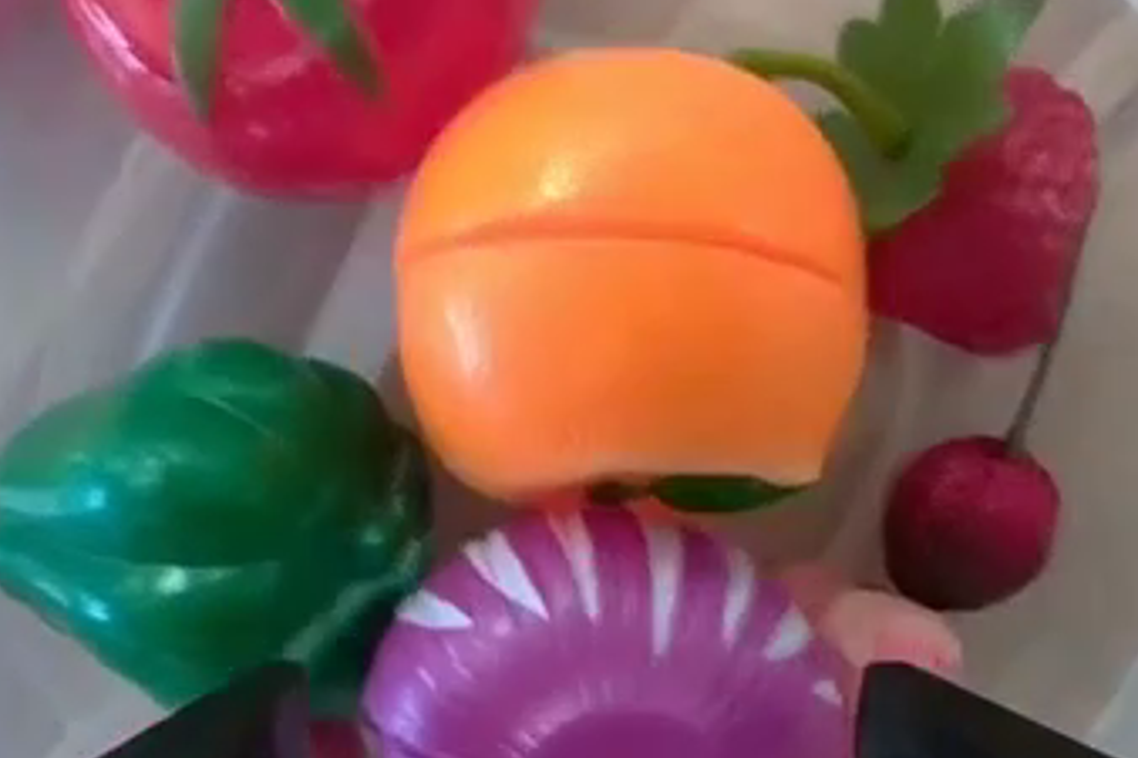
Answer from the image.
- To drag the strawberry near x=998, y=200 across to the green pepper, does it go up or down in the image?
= down
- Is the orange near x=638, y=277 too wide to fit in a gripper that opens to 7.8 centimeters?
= Nope
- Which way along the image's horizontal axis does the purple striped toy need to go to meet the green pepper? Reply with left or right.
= left
